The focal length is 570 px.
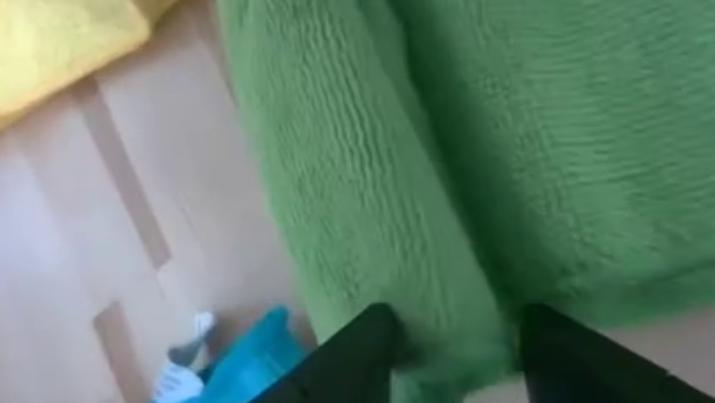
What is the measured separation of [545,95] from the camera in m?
0.12

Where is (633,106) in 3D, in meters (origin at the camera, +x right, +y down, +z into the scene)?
(0.055, -0.019, 0.109)

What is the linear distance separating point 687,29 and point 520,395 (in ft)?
0.27

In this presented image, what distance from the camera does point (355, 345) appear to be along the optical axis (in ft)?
0.28

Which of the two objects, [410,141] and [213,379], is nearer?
[410,141]

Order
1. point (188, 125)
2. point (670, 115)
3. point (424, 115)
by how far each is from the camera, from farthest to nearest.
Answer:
point (188, 125), point (424, 115), point (670, 115)

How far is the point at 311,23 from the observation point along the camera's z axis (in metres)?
0.13

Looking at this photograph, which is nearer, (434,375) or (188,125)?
(434,375)

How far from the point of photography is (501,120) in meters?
0.12

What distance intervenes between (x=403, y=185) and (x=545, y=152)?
0.03 meters

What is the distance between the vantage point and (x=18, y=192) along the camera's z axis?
0.689 feet

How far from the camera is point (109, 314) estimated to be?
0.611 feet

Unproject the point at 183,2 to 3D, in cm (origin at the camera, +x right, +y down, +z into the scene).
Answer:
(-5.0, -5.8, 17.2)

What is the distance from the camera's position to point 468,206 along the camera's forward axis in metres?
0.12

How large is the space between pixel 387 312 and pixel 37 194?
0.16 meters

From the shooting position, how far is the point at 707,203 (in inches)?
4.00

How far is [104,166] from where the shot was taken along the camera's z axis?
0.618 feet

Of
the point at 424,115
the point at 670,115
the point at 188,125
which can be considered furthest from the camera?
the point at 188,125

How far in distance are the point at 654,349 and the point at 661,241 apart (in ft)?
0.07

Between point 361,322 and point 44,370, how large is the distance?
0.517ft

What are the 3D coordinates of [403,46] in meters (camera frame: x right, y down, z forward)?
(0.011, -0.035, 0.130)

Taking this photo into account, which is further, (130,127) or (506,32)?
(130,127)

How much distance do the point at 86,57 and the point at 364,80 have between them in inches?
4.27
